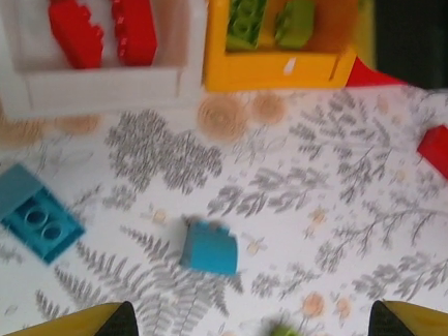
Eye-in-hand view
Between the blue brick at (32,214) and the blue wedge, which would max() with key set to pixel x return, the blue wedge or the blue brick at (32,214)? the blue wedge
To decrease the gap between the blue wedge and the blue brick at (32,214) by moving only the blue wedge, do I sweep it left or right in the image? left
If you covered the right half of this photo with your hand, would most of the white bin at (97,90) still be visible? yes
